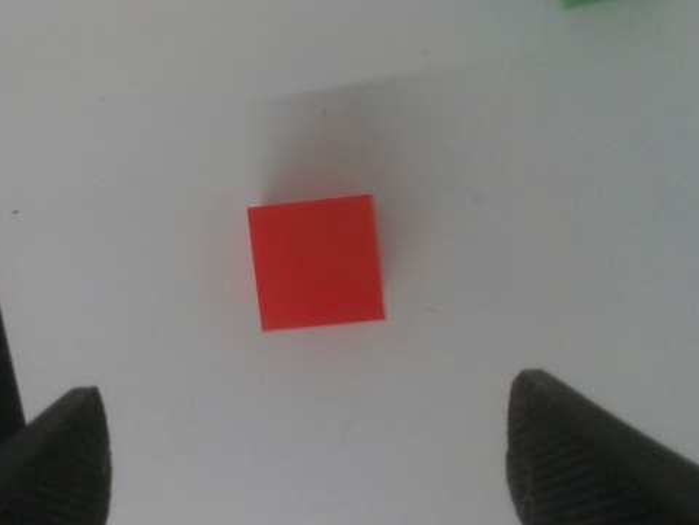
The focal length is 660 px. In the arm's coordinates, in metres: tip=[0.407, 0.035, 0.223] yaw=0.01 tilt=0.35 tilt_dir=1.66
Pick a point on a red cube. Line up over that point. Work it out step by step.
Red cube: pixel (318, 263)
Where the gripper would land: (315, 323)
Gap right in the picture: about 0.001 m
Gap up in the picture: about 0.029 m
Picture right, in the arm's axes = (cos(yaw), sin(yaw)) = (cos(0.01), sin(0.01)) = (1.000, 0.010)
Picture up, in the arm's axes = (-sin(yaw), cos(yaw)) = (-0.010, 1.000)
Move = gap right * picture right + gap up * picture up = 0.001 * (1.000, 0.010) + 0.029 * (-0.010, 1.000) = (0.001, 0.029) m
Goal = tip + move = (0.407, 0.035) + (0.001, 0.029) = (0.408, 0.064) m
Distance to move = sqrt(0.001^2 + 0.029^2) = 0.029 m
Lined up before the move (within 0.02 m)? 0.029 >= 0.02, so no
